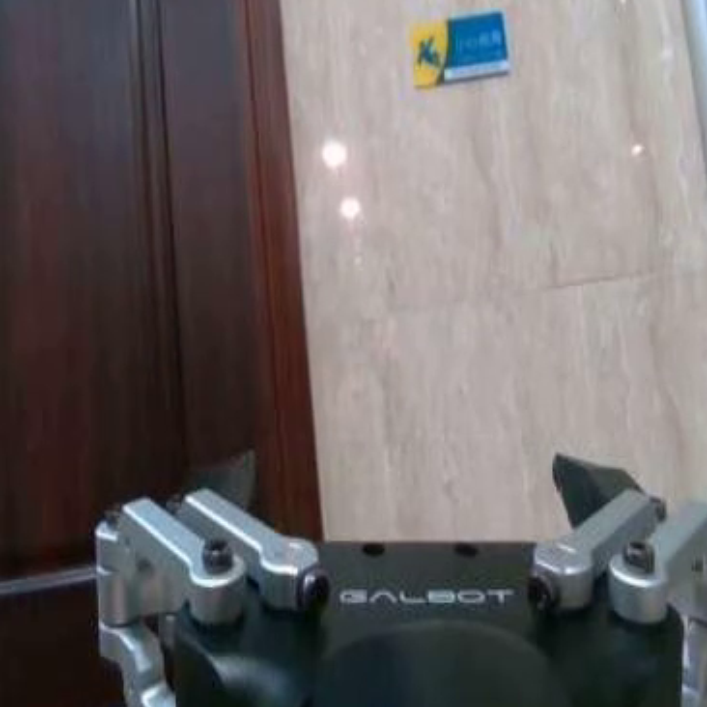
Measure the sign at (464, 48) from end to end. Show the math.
Physical span ≈ 12.4 cm
Opposite edges: (412, 57), (507, 41)
Span in pixels = √((507 - 412)² + (57 - 41)²) = 96 px
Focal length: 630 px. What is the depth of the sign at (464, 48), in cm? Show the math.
Distance from the camera = focal length · physical span / span in pixels = 630 · 12.4 / 96 = 81.4 cm
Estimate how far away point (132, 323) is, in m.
0.861
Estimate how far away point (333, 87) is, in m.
0.794
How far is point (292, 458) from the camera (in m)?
0.724
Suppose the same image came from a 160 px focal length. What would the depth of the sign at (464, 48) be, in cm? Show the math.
Distance from the camera = focal length · physical span / span in pixels = 160 · 12.4 / 96 = 20.7 cm
